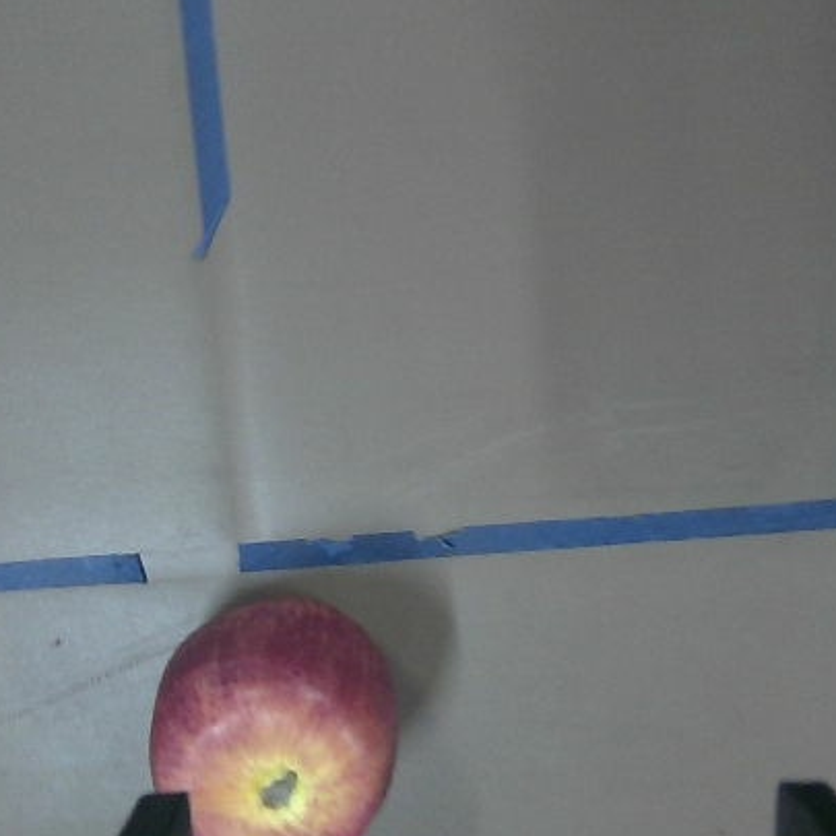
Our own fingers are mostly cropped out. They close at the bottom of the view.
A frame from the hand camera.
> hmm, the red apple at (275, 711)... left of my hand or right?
left
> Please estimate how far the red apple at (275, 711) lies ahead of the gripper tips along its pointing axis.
about 11.1 cm
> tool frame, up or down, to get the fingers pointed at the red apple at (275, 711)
down
